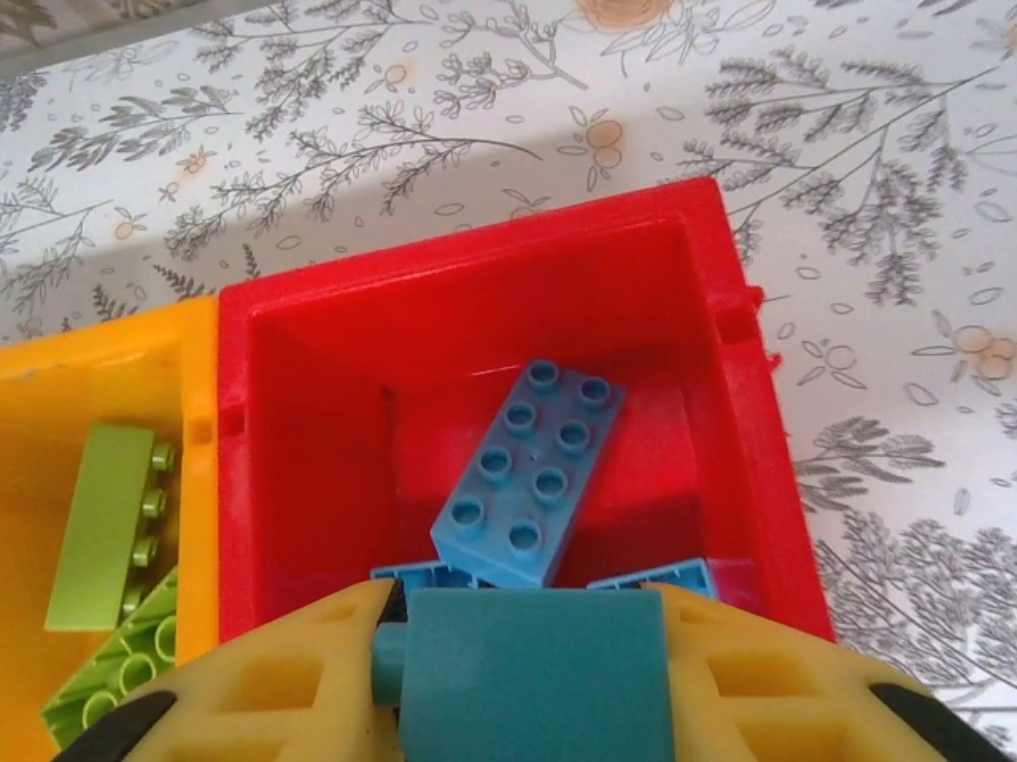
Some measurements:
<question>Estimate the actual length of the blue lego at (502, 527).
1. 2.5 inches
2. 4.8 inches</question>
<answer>1</answer>
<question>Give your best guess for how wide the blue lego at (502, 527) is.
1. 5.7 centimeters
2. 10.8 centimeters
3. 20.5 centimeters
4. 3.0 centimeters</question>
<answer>4</answer>
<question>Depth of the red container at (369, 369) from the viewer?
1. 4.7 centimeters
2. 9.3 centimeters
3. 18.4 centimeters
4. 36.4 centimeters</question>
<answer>3</answer>
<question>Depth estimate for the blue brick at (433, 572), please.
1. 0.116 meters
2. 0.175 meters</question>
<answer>2</answer>
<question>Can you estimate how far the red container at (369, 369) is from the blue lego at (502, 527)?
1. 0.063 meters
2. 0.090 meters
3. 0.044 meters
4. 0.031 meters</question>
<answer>1</answer>
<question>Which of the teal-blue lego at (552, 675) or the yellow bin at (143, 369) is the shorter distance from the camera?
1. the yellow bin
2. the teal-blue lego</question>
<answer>2</answer>
